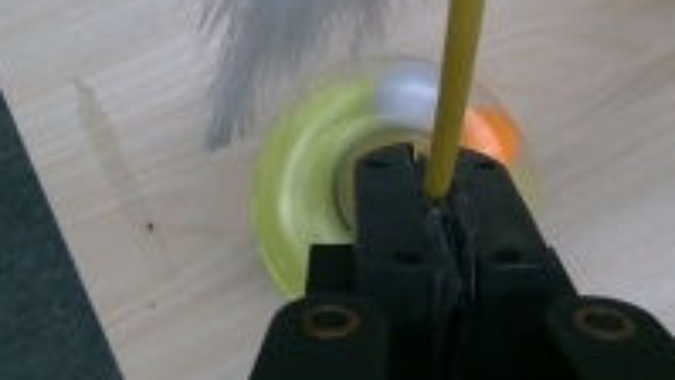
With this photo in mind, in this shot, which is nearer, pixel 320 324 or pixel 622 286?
pixel 320 324

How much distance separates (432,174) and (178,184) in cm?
20.5

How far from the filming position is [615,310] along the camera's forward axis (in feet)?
0.250

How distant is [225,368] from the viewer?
0.991ft

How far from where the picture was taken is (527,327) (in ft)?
0.275

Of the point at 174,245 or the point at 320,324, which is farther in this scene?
the point at 174,245

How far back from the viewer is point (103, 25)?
1.007ft

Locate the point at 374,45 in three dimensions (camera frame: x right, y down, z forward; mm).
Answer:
(16, -60, 303)

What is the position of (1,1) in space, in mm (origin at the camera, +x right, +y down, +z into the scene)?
(-140, -79, 309)

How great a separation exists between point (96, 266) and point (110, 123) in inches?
2.31

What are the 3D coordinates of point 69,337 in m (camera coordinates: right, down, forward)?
(-0.349, 0.192, 0.977)

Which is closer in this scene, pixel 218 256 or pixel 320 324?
pixel 320 324

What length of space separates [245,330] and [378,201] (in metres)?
0.204

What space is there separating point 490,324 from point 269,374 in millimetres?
29

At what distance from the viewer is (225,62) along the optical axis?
0.305 m

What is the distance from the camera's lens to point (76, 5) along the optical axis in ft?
1.009

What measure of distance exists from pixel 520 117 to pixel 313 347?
0.244 meters

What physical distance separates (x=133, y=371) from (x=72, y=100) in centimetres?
11.4

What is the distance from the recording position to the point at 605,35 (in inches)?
11.71

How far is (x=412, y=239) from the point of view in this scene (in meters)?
0.093

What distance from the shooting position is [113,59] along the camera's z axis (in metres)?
0.307
